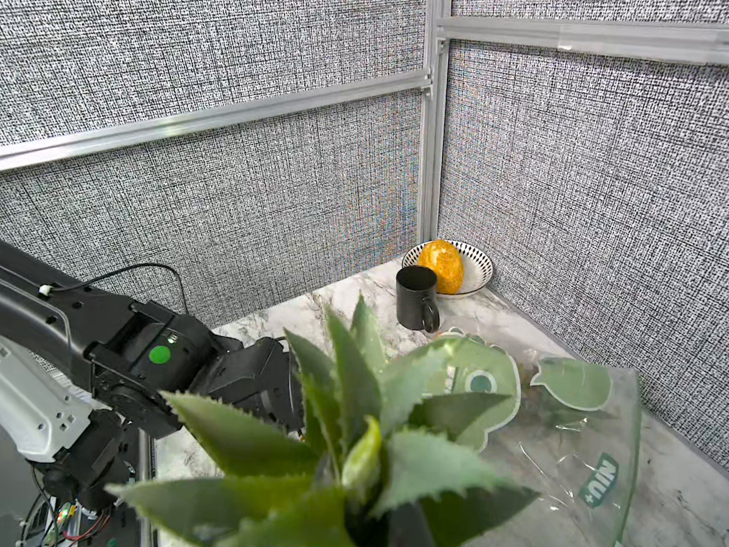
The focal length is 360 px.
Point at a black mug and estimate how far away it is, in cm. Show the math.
Pixel: (415, 278)
Endpoints: (417, 266), (418, 329)
Apparent size = √((418 − 417)² + (329 − 266)²) = 63 px
True size ≈ 12.2 cm
Distance from the camera = focal length × true size ÷ apparent size = 360 × 12.2 ÷ 63 = 69.7 cm
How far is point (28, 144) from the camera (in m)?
0.551
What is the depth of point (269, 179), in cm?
77.2
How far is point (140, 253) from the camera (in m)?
0.719
